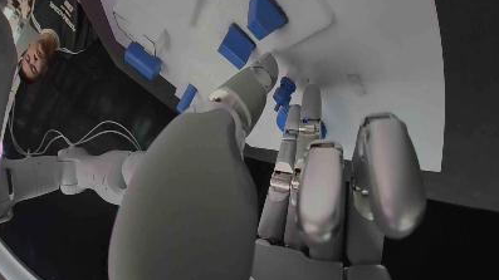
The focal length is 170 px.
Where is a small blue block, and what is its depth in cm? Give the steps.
Pixel: (236, 47)
Edge pixels: (225, 38), (250, 56)
Span in the image = sqrt((250 - 225)^2 + (56 - 38)^2) = 31 px
Actual span ≈ 2.0 cm
Depth = focal length * actual span / span in the image = 170 * 2.0 / 31 = 11.0 cm
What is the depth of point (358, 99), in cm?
11.8
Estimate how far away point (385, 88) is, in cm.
9.5
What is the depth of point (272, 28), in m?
0.085
